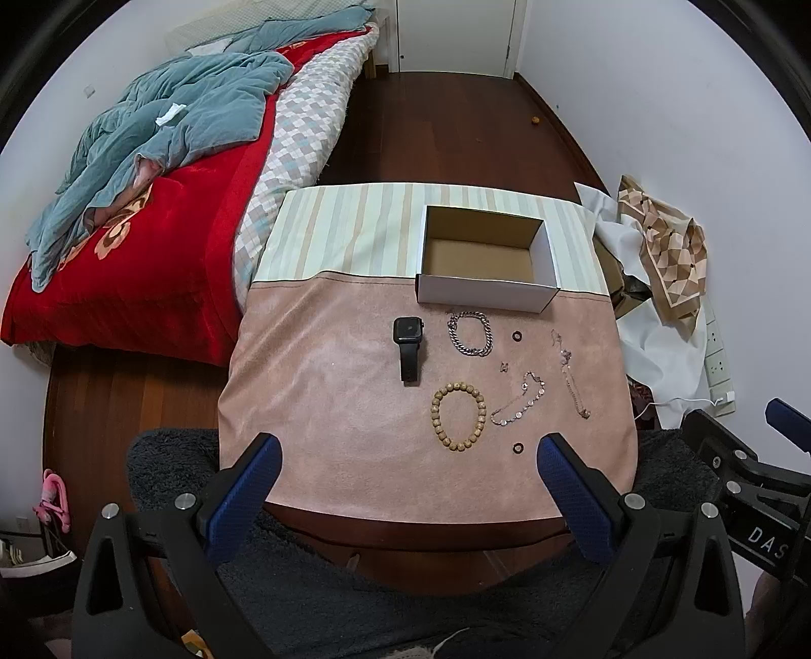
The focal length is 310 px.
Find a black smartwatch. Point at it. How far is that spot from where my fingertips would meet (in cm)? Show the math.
Where the fingertips would meet: pixel (407, 425), depth: about 13.1 cm
Black smartwatch: pixel (409, 326), depth: about 36.2 cm
Ahead = object depth - fingertip depth = 36.2 - 13.1 = 23.1 cm
Right of the fingertips: about 0.2 cm
Down from the fingertips: about -5.6 cm
Distance = sqrt(ahead^2 + right^2 + down^2) = sqrt(23.1^2 + 0.2^2 + (-5.6)^2) = 23.8 cm
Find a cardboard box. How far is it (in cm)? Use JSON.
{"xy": [482, 259], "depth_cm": 44.7}
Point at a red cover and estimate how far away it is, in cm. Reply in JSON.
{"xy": [158, 294], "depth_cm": 43.3}
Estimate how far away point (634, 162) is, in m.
0.798
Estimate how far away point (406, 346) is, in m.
0.353
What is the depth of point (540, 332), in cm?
40.6
